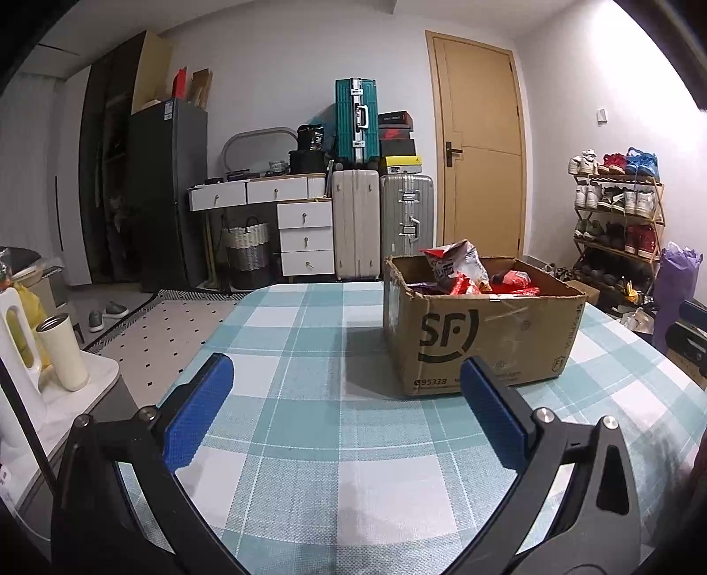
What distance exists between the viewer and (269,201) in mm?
1905

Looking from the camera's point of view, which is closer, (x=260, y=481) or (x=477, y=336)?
(x=260, y=481)

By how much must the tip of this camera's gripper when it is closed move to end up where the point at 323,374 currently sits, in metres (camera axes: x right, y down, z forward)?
(-0.029, 0.085, 0.199)

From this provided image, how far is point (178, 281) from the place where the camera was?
1.791m

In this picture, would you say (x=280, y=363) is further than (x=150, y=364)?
No

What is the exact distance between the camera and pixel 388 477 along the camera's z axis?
18.3 cm

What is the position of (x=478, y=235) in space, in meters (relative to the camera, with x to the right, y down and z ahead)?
(1.431, -0.472, 2.677)

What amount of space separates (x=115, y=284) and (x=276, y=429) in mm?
2720

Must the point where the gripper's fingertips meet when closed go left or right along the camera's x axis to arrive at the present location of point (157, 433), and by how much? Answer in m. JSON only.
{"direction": "left", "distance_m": 0.053}

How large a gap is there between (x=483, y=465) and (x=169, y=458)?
243 millimetres

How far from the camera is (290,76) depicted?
1.902 metres

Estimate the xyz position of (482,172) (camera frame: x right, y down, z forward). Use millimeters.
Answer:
(1447, -1135, 2475)

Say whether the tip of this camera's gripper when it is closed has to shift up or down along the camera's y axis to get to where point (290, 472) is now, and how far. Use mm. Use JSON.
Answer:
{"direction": "down", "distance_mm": 131}

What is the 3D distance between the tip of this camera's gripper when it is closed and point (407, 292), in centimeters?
14.2

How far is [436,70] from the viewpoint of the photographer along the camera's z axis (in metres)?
2.112

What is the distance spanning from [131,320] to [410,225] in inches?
91.74

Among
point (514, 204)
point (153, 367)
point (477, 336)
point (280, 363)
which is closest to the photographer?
point (477, 336)

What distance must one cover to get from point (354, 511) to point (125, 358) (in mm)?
1664

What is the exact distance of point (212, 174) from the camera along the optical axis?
2039 mm

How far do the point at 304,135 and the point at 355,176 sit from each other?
49.5 centimetres

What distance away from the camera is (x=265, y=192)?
188.2 cm

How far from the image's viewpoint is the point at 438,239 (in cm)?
269.9

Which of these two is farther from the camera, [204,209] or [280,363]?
[204,209]

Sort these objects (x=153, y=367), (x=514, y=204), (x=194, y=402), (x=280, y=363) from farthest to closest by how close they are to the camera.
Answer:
1. (x=514, y=204)
2. (x=153, y=367)
3. (x=280, y=363)
4. (x=194, y=402)

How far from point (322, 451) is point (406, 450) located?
7.7cm

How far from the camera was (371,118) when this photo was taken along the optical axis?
184.5cm

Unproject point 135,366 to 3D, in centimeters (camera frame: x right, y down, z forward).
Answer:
(-116.4, 47.7, 111.0)
